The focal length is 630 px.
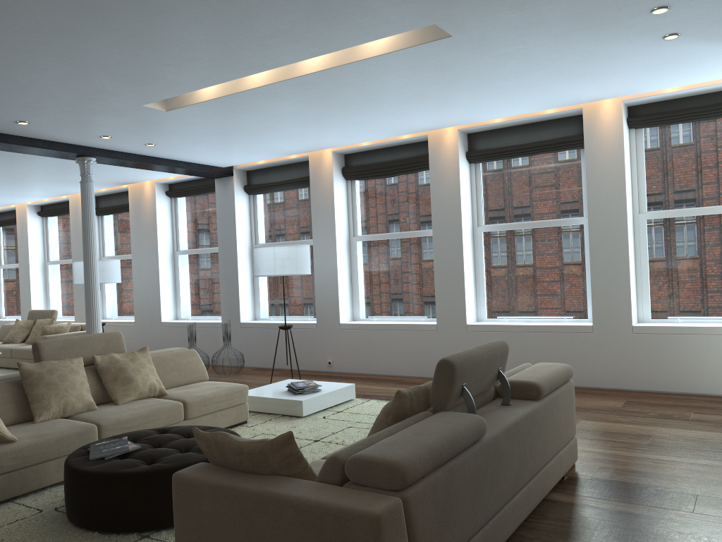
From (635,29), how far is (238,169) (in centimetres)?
637

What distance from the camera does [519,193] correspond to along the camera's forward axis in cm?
745

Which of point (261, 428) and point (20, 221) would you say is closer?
point (261, 428)

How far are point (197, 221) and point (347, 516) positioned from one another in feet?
29.3

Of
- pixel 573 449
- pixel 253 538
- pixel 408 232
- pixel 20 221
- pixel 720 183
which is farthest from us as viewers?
pixel 20 221

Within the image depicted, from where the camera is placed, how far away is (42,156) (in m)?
7.36

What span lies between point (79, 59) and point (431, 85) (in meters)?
2.87

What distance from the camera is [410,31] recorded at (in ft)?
15.0

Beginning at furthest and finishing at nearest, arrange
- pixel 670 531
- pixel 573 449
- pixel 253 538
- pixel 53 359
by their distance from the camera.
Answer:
pixel 53 359, pixel 573 449, pixel 670 531, pixel 253 538

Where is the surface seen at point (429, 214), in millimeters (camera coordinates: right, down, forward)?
(882, -736, 8107)

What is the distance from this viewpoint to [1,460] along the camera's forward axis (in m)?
3.90

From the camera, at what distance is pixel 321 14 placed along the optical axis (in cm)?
393

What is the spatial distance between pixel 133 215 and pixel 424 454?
9.50 metres

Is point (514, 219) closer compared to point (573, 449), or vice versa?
point (573, 449)

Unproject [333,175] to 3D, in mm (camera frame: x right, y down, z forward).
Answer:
(-377, -1293, 8463)

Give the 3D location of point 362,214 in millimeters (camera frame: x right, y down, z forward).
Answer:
(24, -786, 8659)

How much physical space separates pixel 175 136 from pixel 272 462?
5.48 m

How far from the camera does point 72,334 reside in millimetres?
10061

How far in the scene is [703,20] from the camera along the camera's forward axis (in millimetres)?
4336

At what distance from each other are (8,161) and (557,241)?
698 centimetres

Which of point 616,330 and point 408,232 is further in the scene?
point 408,232

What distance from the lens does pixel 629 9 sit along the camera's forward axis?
4075 mm

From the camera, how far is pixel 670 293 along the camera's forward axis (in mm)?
6570
